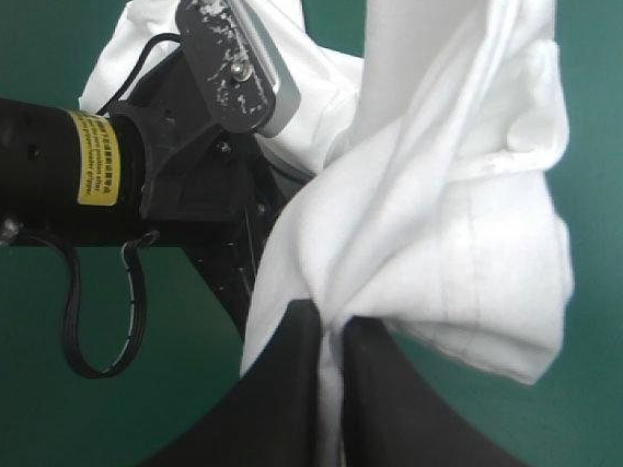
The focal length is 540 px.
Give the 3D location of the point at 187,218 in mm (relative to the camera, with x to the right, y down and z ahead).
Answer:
(-52, -7, 231)

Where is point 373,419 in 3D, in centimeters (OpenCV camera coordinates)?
(0.9, 2.5, 7.6)

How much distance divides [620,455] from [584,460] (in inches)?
0.66

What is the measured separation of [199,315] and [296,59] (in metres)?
0.189

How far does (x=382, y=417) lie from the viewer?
76mm

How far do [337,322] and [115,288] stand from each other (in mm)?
357

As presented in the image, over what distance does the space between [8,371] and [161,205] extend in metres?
0.341

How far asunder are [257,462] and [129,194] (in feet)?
0.576

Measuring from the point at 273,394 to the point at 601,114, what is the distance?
27.0cm

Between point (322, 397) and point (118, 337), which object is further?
point (118, 337)

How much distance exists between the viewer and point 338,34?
1.178ft

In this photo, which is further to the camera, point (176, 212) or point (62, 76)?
point (62, 76)

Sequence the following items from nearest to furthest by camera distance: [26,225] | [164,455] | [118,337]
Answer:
[164,455]
[26,225]
[118,337]

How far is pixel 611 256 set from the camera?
275 millimetres

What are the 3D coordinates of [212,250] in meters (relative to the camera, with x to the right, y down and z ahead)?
(-0.046, 0.008, 0.255)

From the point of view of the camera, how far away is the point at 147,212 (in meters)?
0.221

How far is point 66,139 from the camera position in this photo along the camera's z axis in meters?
0.208

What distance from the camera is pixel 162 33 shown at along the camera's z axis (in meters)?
0.376

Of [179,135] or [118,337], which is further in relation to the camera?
[118,337]

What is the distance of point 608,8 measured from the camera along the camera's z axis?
284 millimetres

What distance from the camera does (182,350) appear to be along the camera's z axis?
1.292ft

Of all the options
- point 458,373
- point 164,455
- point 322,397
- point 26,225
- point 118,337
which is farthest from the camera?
point 118,337

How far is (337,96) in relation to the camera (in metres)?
0.338
